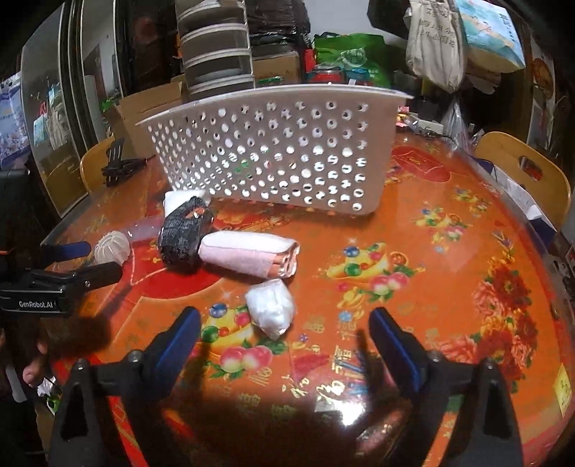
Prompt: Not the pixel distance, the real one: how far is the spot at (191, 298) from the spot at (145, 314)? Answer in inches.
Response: 1.8in

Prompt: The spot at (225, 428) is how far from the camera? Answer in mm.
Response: 91mm

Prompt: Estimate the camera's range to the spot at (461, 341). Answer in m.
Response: 0.108m

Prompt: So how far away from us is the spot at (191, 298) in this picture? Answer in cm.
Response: 16.2cm

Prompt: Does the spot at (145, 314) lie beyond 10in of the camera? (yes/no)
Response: no

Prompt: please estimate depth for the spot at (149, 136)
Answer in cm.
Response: 20.7cm

